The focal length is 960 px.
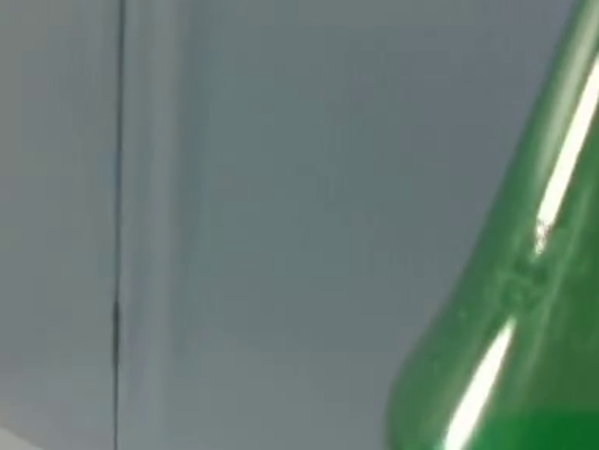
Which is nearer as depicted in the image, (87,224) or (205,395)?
(205,395)

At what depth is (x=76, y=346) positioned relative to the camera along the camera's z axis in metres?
0.679

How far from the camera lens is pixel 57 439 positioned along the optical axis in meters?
0.712

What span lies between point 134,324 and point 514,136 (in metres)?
0.296

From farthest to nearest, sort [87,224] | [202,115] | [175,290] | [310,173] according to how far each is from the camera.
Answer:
[87,224]
[175,290]
[202,115]
[310,173]

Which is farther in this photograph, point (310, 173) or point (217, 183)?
point (217, 183)

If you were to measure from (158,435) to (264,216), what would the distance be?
0.188 m

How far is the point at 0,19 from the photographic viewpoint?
668 mm

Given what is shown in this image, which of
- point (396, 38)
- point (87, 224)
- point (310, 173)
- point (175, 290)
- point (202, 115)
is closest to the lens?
point (396, 38)

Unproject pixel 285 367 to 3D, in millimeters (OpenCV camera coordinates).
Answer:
(-8, 85, 566)

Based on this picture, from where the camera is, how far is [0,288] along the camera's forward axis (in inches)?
28.38

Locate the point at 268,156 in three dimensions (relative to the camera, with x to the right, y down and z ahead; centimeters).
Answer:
(-1.8, -3.9, 54.8)

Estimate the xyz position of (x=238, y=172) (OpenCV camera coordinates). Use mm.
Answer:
(-36, -31, 563)

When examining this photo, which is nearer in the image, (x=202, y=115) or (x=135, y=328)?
(x=202, y=115)

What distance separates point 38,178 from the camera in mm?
672

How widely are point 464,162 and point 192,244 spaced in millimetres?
192

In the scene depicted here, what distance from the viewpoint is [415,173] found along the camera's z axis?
49.3 centimetres

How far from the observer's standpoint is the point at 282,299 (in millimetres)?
559

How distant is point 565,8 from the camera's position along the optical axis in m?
0.436

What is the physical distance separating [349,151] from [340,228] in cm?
4.2

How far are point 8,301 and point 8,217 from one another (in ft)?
0.218

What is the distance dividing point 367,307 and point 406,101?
0.368 ft

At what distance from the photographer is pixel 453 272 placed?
0.489 meters
